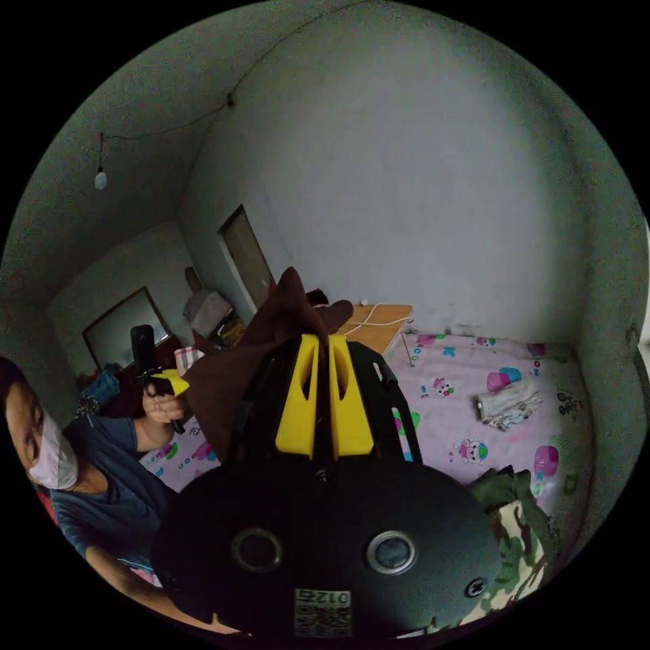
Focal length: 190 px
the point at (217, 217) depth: 181.8 cm.
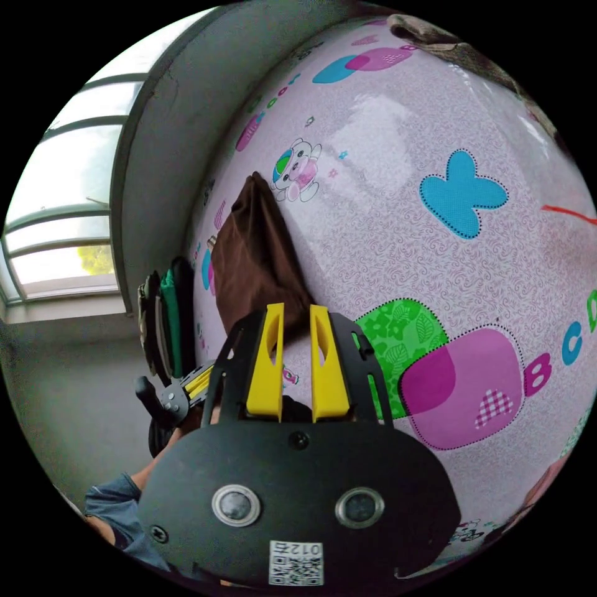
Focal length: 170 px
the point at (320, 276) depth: 26.2 cm.
